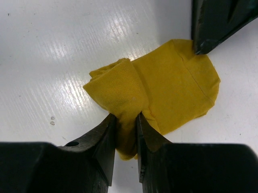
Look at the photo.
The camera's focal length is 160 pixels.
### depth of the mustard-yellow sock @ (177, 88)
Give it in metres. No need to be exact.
0.16

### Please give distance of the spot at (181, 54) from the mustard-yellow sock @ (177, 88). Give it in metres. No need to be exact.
0.03

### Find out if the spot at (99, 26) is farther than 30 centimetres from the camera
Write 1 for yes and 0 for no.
0

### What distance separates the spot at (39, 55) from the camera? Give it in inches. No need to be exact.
6

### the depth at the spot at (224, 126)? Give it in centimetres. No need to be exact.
17

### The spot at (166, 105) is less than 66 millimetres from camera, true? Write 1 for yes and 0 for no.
0

